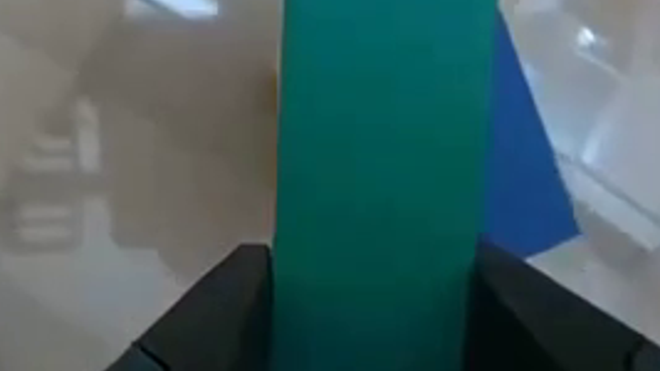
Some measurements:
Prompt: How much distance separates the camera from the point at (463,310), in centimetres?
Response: 9.6 cm.

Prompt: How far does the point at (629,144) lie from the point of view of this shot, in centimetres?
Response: 21.3 cm.

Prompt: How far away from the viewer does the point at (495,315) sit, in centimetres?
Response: 8.6 cm.

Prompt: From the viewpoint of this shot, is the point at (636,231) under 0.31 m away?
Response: Yes.

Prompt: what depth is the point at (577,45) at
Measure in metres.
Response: 0.206 m.

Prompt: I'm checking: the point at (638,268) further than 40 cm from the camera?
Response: No.

